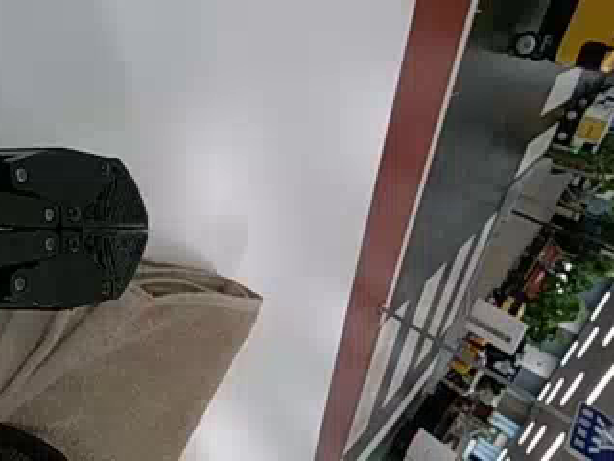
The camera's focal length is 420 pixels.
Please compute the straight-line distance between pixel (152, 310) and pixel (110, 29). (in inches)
7.1
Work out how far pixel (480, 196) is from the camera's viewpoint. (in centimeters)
494.7
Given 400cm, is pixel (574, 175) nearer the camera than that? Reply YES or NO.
NO
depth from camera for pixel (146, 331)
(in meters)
0.292
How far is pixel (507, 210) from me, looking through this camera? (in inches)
259.1
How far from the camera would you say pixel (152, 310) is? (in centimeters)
29.0
